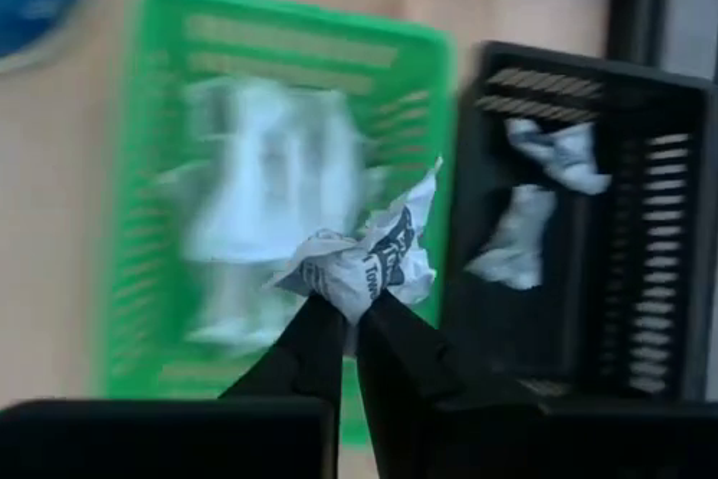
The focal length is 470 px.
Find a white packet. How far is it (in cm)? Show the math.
Position in the image: (508, 262)
Opposite edges: (502, 280), (528, 185)
Size in the image = sqrt((528 - 502)^2 + (280 - 185)^2) = 98 px
True size: about 4.8 cm
Depth = focal length * true size / size in the image = 470 * 4.8 / 98 = 23.0 cm
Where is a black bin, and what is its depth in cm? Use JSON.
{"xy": [602, 332], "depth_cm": 22.8}
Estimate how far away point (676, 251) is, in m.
0.20
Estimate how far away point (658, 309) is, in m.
0.20
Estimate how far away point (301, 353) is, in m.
0.07
